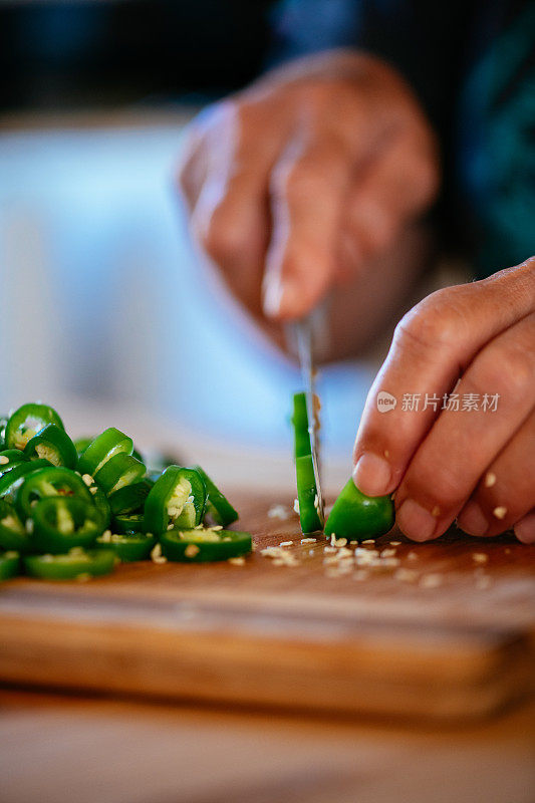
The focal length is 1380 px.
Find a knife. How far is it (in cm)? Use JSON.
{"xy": [306, 352], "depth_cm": 51.8}
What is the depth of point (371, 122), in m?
0.71
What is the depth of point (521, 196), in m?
0.74
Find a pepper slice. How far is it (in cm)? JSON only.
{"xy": [71, 564], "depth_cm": 42.3}
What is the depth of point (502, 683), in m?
0.36
